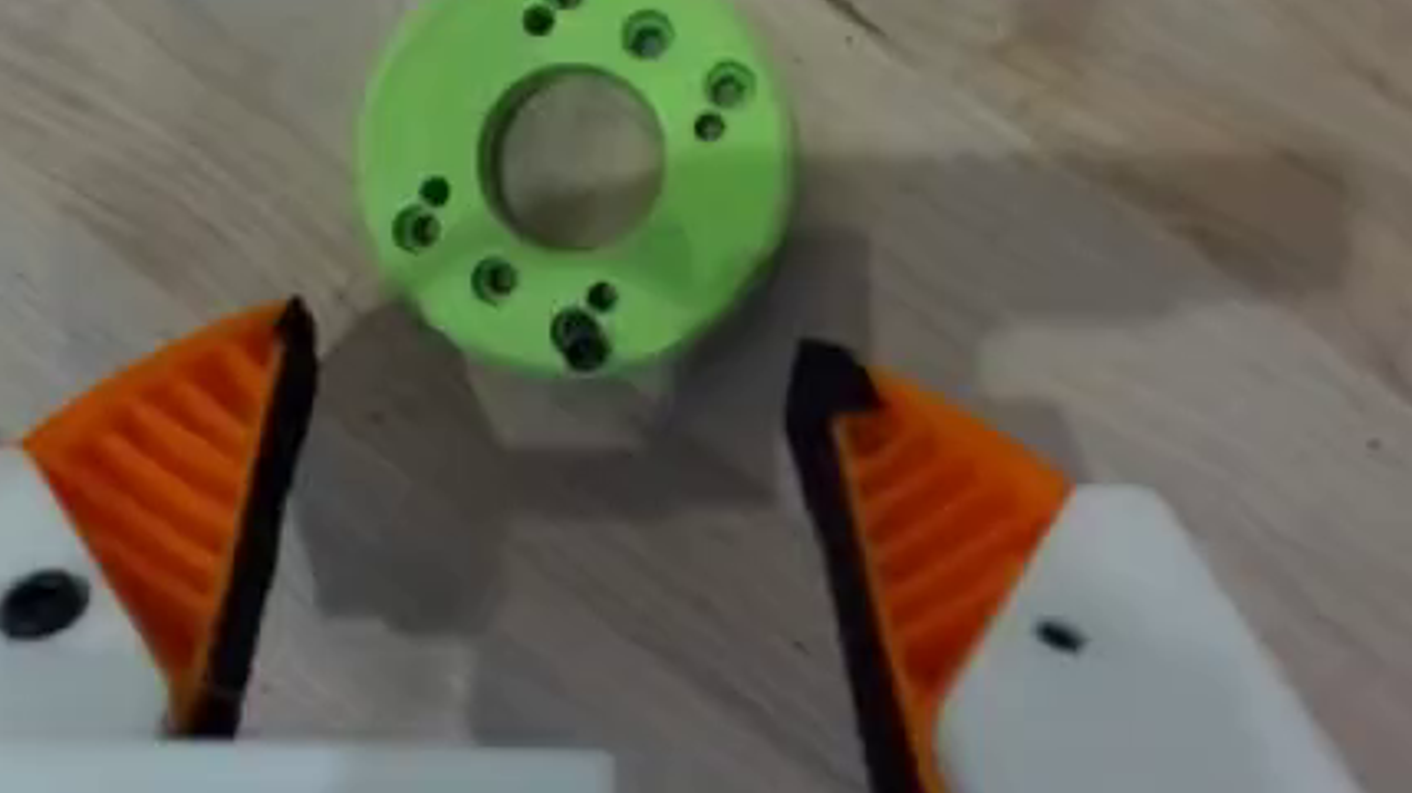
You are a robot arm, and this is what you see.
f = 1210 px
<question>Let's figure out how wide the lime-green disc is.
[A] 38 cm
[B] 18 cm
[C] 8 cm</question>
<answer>C</answer>
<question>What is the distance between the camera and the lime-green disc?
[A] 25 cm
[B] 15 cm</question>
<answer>A</answer>
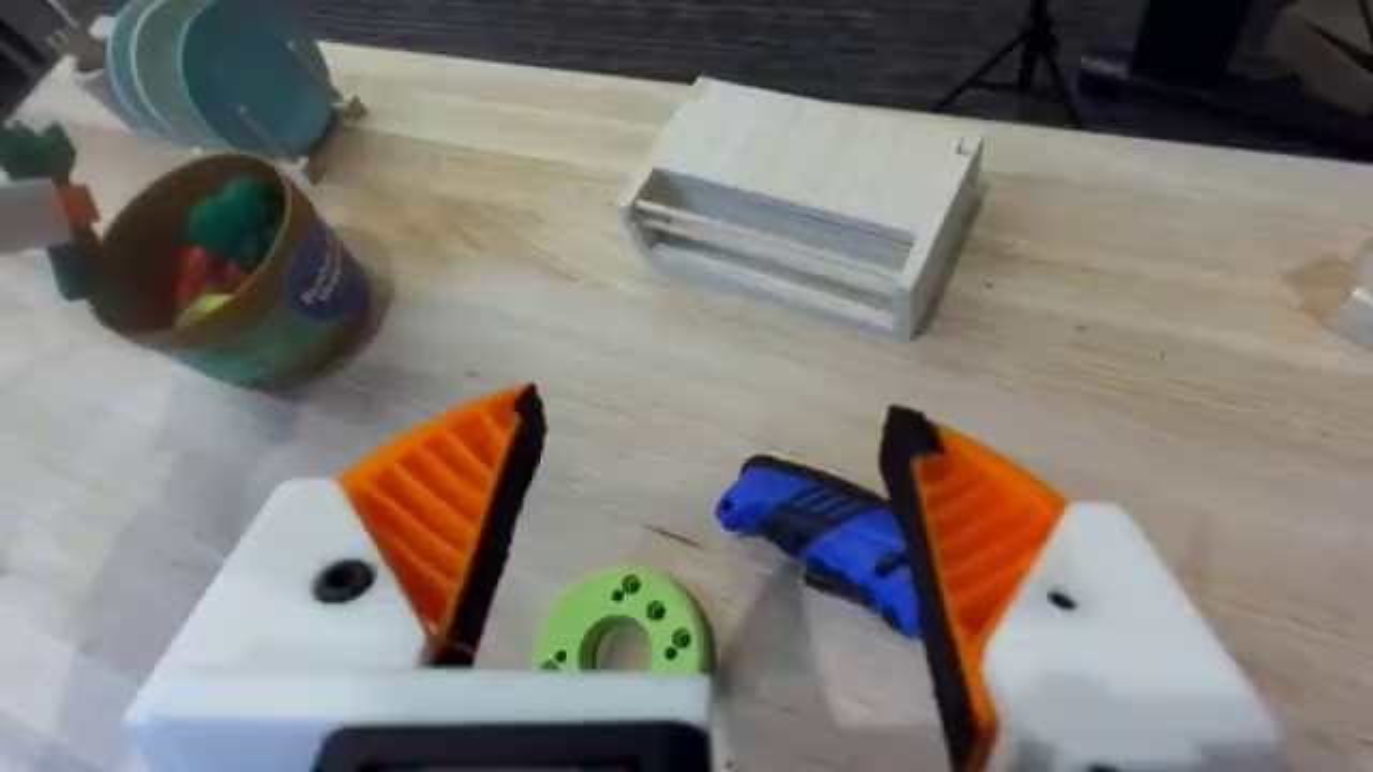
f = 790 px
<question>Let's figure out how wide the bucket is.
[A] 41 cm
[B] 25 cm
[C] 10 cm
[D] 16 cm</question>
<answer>D</answer>
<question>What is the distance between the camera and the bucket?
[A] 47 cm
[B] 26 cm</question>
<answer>A</answer>
